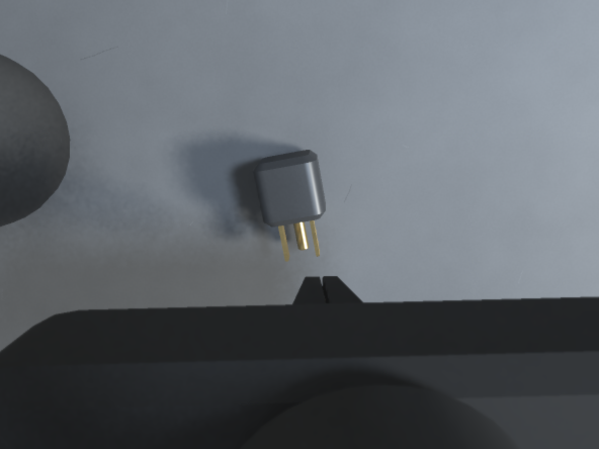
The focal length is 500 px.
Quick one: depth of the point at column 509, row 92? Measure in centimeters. 20.2cm
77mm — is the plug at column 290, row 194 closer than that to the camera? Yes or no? No
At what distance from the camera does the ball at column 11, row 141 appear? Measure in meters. 0.162m
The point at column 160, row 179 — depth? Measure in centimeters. 21.7cm
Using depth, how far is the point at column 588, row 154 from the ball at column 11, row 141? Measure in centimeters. 21.8cm
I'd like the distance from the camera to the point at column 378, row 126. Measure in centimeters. 20.7cm
